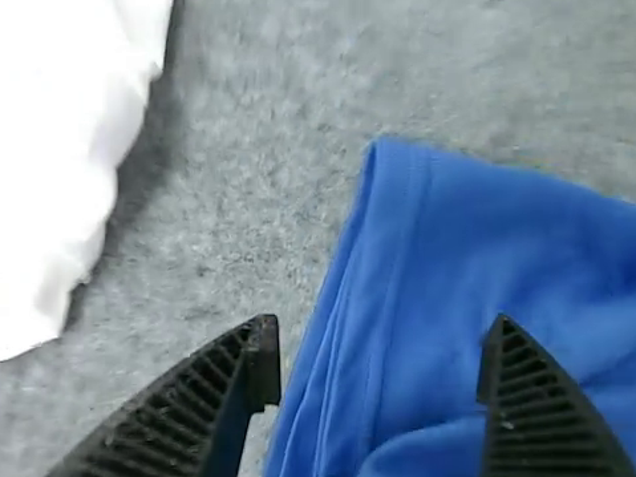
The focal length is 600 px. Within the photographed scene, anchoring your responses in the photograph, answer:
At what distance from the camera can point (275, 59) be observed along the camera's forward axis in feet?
0.624

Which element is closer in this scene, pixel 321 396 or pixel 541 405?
pixel 541 405

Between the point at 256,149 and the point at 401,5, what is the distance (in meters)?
0.064

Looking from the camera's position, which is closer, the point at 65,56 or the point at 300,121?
the point at 65,56

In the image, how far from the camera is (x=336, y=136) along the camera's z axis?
7.66 inches

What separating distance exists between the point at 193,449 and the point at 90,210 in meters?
0.095

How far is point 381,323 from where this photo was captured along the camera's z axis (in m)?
0.194

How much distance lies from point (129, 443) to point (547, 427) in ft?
0.210

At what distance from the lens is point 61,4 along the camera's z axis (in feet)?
0.532

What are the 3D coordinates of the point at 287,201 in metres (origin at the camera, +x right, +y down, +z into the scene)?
(-0.010, -0.012, 0.196)

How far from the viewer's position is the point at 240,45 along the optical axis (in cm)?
18.9

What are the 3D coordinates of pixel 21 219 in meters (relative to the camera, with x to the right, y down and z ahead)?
(-0.080, -0.005, 0.163)

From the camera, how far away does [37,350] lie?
19.6cm

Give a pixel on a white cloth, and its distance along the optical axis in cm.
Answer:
(12, 122), 15.7 cm

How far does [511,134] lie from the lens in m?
0.199

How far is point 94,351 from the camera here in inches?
7.75

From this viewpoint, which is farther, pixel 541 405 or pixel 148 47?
pixel 148 47

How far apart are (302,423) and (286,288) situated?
0.145 ft
